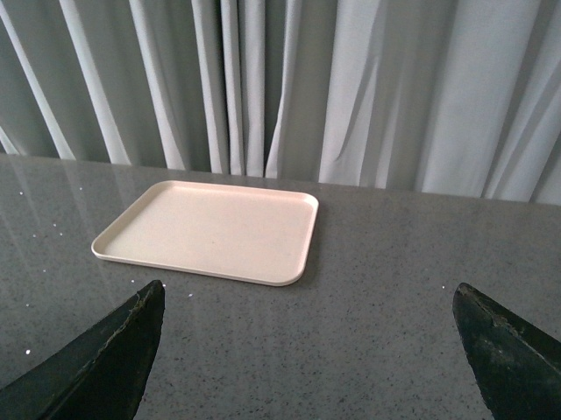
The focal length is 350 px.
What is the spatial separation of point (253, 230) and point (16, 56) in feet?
2.023

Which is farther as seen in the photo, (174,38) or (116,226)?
(174,38)

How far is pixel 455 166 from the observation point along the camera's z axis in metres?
0.591

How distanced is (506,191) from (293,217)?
0.374 metres

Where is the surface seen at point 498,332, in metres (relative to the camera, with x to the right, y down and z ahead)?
(0.051, 0.028, 0.081)

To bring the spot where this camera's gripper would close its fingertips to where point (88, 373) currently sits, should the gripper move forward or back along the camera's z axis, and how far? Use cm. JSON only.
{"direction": "back", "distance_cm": 3.5}

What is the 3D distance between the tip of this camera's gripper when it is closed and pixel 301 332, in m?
0.299

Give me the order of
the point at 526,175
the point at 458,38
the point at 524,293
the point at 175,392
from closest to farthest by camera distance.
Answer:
the point at 175,392 → the point at 524,293 → the point at 458,38 → the point at 526,175

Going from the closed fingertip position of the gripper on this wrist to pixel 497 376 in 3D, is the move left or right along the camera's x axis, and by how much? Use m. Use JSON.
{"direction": "right", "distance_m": 0.043}

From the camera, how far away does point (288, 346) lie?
36.5 cm

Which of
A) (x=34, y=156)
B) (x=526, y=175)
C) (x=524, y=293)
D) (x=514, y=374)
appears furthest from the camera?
(x=34, y=156)

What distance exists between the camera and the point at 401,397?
1.043ft

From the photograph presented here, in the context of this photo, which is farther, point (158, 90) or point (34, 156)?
point (34, 156)

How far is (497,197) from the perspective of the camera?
2.008 feet

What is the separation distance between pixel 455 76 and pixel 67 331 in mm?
613

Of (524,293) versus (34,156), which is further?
(34,156)

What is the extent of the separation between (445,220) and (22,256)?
640mm

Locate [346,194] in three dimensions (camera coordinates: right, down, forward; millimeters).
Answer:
(120, -35, 637)

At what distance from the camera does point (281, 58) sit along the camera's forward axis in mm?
568

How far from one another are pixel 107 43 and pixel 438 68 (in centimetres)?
57.2

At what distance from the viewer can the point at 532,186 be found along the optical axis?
22.65 inches

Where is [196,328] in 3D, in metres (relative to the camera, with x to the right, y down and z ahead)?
(-0.093, 0.127, 0.384)

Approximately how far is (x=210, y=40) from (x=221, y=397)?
0.519 meters

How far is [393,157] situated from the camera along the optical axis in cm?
61.2

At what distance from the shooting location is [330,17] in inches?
20.85

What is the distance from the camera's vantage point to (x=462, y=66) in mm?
503

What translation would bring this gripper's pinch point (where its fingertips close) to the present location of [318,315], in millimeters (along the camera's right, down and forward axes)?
(35, 94, 299)
